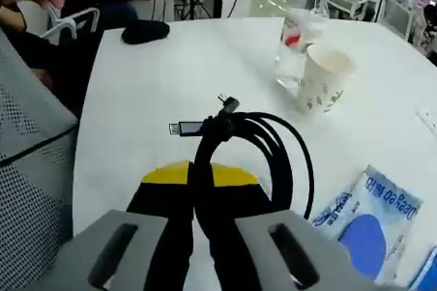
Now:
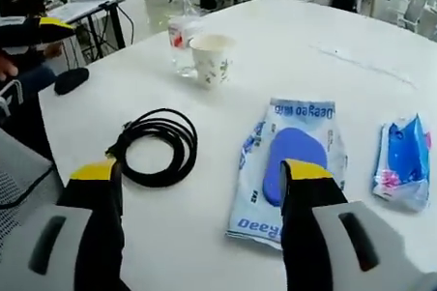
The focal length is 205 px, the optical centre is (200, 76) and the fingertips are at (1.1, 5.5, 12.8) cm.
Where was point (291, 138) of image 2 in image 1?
[365, 229]
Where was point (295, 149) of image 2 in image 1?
[362, 247]
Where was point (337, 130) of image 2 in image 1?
[406, 239]
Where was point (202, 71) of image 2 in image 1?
[307, 90]
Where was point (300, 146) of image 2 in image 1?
[368, 245]
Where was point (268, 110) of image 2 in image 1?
[359, 179]
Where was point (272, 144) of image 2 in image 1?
[345, 229]
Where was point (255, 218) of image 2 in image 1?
out of view
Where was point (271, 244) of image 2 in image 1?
out of view
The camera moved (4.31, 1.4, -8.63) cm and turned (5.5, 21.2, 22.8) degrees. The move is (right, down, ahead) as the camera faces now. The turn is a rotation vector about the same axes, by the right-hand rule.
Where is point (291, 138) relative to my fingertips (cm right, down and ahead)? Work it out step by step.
Match in image 1: (365, 229)
Lens distortion: too large to triangulate
Depth by eye ≈ 23.4 cm
Right of the camera ≈ 11.6 cm
Down from the camera ≈ 8.0 cm
From the fingertips = (right, down, depth) − fingertips = (11.6, 8.0, 23.4) − (1.1, 5.5, 12.8) = (10.5, 2.5, 10.6) cm
Between the fingers? no
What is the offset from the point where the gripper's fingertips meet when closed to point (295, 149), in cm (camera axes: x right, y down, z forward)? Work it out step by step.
Match in image 1: (362, 247)
Lens distortion: too large to triangulate
Depth by eye ≈ 21.9 cm
Right of the camera ≈ 11.5 cm
Down from the camera ≈ 8.9 cm
From the fingertips = (right, down, depth) − fingertips = (11.5, 8.9, 21.9) − (1.1, 5.5, 12.8) = (10.4, 3.4, 9.1) cm
Between the fingers? no
